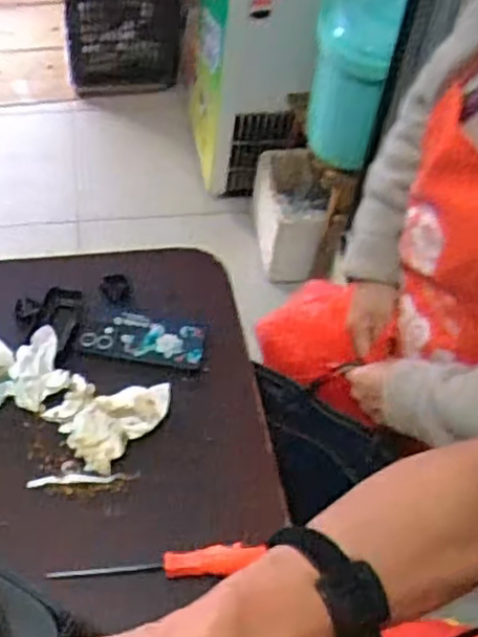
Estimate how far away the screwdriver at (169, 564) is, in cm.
70.3
